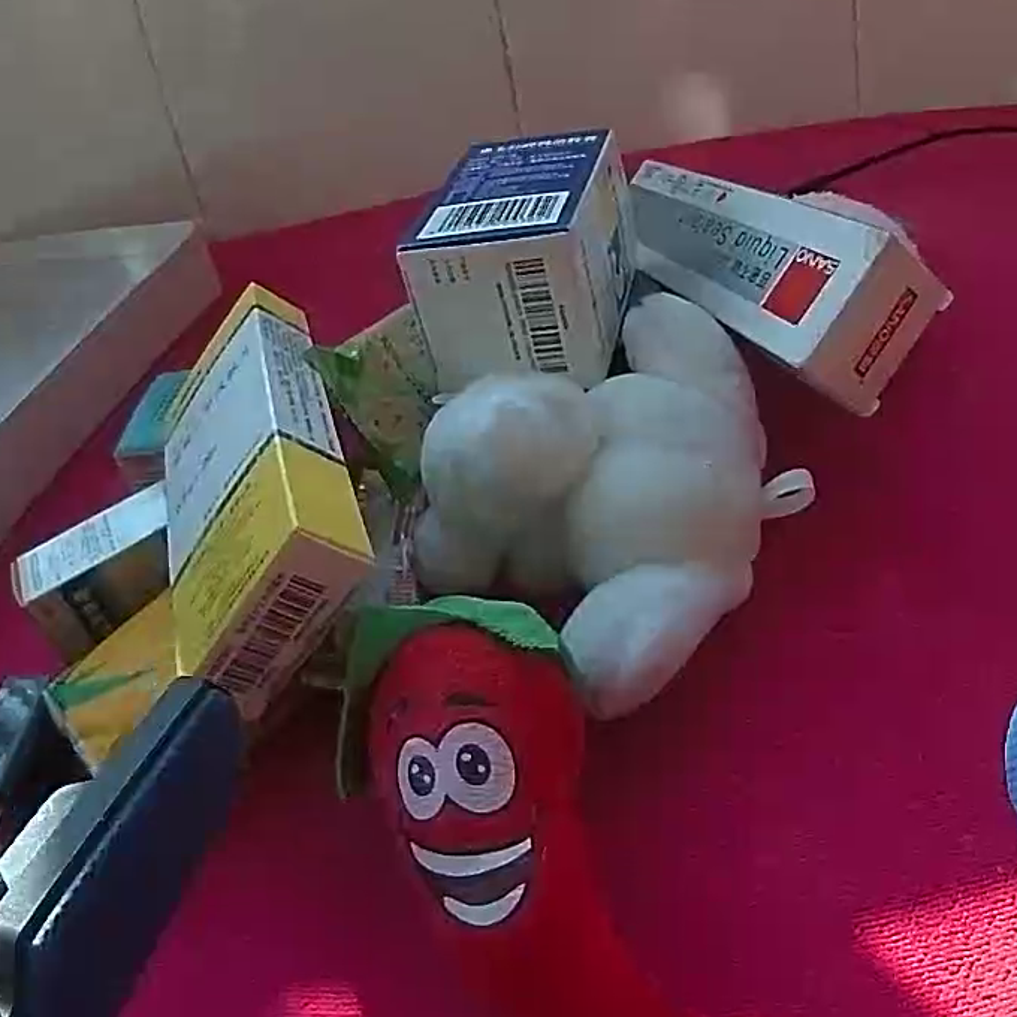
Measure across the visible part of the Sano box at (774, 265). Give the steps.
Physical size: about 4.3 cm
Endpoints: (731, 330), (813, 207)
Size in pixels = sqrt((813 - 731)^2 + (330 - 207)^2) = 148 px
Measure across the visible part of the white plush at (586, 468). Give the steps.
Physical size: about 8.3 cm
Endpoints: (489, 379), (734, 605)
Size in pixels = sqrt((734 - 489)^2 + (605 - 379)^2) = 333 px
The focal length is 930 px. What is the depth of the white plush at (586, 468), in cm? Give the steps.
Depth = focal length * physical size / size in pixels = 930 * 8.3 / 333 = 23.2 cm
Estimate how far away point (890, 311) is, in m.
0.231
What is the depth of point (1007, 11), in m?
0.476
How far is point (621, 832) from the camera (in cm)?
19.4
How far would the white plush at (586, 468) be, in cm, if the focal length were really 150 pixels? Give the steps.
Depth = focal length * physical size / size in pixels = 150 * 8.3 / 333 = 3.7 cm
